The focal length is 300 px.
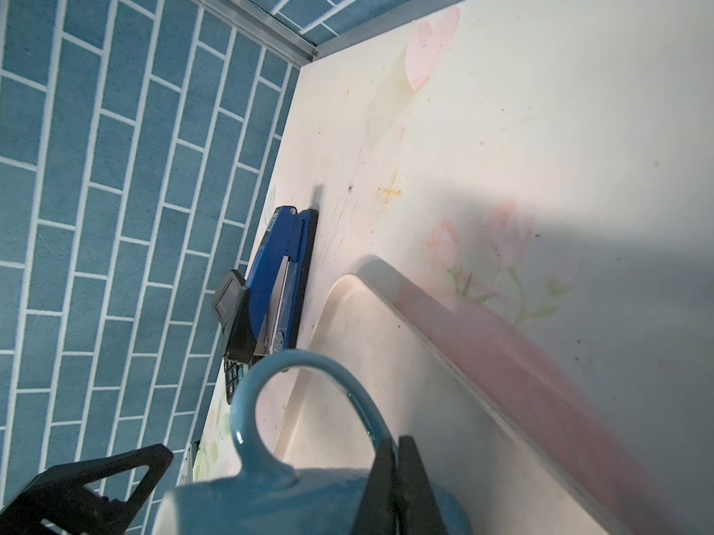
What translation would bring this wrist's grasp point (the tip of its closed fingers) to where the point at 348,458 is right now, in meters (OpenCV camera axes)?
(-0.015, 0.064, 0.104)

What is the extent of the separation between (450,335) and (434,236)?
0.179ft

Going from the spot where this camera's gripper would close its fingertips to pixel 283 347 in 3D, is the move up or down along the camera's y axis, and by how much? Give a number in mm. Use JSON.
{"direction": "down", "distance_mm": 21}

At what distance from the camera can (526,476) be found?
10.2cm

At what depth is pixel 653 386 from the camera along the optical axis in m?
0.08

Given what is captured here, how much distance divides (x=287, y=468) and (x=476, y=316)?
0.316 ft

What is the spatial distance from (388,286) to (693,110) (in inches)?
5.99

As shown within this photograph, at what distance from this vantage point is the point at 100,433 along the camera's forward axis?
1.911 feet

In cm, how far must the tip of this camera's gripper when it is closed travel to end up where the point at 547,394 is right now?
6.3

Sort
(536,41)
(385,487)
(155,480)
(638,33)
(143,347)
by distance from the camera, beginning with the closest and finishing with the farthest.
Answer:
(385,487) < (638,33) < (536,41) < (155,480) < (143,347)

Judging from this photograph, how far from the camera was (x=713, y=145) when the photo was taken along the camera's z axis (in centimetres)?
7.9

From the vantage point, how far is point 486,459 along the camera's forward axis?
116 mm

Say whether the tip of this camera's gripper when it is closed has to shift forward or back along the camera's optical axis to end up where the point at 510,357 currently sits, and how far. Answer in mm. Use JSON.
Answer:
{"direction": "forward", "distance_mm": 27}

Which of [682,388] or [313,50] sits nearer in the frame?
[682,388]

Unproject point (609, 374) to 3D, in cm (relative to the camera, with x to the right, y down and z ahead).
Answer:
(8.4, 3.3, 8.9)

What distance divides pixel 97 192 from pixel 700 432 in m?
0.62

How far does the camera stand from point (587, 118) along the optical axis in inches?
4.39

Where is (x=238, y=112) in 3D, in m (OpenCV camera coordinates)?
(-0.181, -0.228, 0.510)

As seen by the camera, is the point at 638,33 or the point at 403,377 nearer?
the point at 638,33

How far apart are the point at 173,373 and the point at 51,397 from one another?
0.16 m

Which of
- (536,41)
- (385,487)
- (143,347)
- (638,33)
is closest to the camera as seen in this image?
(385,487)

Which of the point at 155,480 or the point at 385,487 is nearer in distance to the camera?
the point at 385,487

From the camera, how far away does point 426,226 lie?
0.581 feet

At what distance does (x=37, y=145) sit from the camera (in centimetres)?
43.4

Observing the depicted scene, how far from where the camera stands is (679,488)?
0.231 ft

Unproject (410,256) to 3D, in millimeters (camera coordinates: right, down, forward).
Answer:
(35, -6, 185)

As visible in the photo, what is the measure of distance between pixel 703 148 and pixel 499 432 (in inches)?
4.46
